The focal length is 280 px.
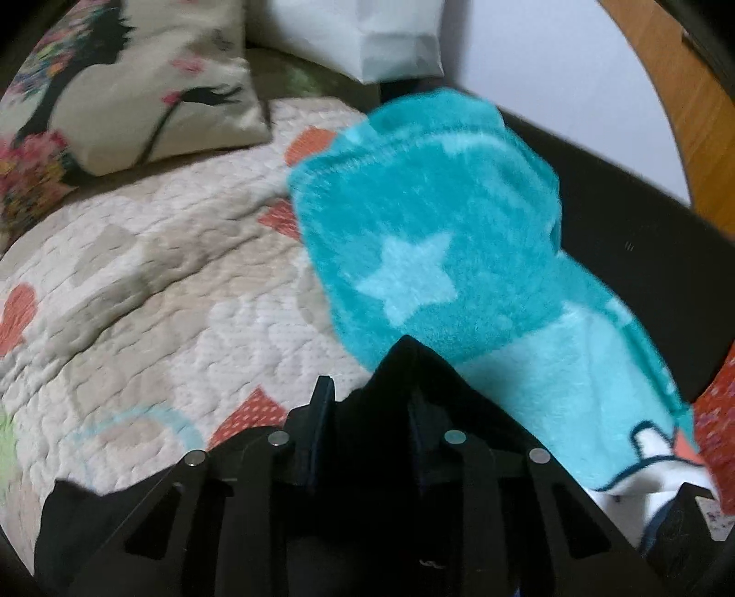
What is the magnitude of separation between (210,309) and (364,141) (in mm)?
168

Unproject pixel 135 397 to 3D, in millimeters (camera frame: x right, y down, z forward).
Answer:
(-143, 54, 125)

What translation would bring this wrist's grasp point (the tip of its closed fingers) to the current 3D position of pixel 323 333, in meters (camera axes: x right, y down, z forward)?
(-0.028, -0.019, 0.055)

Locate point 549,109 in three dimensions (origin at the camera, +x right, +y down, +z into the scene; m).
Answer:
(0.284, -0.309, 0.286)

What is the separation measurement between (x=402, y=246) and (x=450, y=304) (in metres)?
0.04

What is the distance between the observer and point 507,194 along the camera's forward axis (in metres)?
0.14

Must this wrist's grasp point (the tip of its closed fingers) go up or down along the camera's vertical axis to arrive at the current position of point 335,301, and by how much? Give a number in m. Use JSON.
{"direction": "up", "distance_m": 0.039}

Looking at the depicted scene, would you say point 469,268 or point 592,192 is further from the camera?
point 592,192

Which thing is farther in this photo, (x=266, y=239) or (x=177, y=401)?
(x=266, y=239)

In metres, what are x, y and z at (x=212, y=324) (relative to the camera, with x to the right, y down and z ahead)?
(-0.099, 0.010, 0.163)

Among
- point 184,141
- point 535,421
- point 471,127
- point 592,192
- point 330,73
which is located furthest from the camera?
point 330,73

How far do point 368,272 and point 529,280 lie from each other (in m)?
0.10

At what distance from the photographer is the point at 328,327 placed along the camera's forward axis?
188mm

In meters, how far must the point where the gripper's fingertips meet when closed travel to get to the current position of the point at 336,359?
0.05

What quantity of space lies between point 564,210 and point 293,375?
0.33 meters

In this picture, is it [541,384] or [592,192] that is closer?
[541,384]

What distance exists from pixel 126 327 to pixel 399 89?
0.44 metres

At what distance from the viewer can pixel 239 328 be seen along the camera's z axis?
169 millimetres

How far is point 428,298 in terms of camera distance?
0.505ft

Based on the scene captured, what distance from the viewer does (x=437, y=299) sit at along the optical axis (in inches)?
5.97

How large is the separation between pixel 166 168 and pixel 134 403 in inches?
8.46

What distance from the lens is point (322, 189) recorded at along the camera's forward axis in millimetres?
183

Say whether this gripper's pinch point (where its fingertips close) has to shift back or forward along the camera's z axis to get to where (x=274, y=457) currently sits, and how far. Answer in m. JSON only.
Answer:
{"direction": "back", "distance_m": 0.066}

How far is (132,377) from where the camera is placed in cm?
12.9

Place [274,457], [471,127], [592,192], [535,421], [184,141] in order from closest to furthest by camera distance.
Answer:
[274,457] < [535,421] < [471,127] < [184,141] < [592,192]

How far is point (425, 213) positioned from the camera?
0.15 meters

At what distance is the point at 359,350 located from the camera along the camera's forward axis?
0.567 feet
